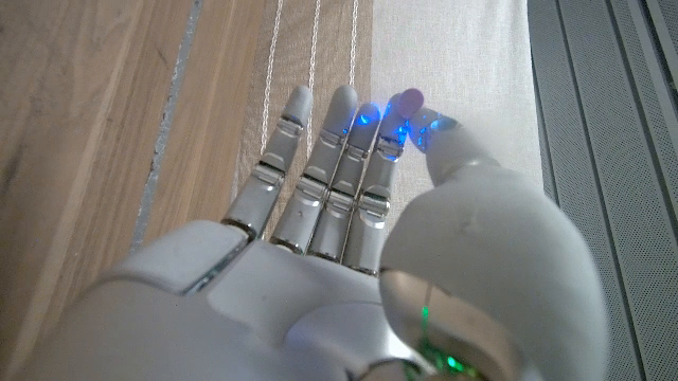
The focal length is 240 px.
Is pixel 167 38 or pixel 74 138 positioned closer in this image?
pixel 74 138

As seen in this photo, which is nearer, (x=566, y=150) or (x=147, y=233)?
(x=147, y=233)

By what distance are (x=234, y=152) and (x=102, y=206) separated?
14.55 inches

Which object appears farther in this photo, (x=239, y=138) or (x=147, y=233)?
(x=239, y=138)

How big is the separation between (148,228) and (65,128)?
0.122 meters

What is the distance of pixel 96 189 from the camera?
7.93 inches

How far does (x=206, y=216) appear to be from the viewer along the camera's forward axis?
41.7cm

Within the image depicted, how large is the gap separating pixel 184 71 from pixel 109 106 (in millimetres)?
155

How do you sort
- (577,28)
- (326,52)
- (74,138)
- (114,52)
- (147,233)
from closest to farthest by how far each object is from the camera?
(74,138) < (114,52) < (147,233) < (326,52) < (577,28)

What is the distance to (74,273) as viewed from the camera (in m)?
0.184

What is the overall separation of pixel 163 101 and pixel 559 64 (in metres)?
1.339

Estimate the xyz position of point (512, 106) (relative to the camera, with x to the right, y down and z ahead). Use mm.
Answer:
(456, -231, 639)

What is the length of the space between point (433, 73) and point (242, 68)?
1.650ft

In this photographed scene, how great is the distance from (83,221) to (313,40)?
62.9 centimetres

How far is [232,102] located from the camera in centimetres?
53.4

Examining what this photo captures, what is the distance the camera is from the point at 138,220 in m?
0.251

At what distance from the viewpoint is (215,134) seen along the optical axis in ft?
1.467

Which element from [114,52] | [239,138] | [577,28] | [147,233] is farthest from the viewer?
[577,28]

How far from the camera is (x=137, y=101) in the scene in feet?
0.808

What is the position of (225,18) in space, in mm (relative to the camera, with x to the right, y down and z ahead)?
(-238, -337, 478)

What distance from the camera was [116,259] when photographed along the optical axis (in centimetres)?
22.3

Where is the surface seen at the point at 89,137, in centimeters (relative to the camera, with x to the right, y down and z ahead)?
(-20.7, -4.7, 19.4)

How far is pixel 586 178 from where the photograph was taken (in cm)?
86.1
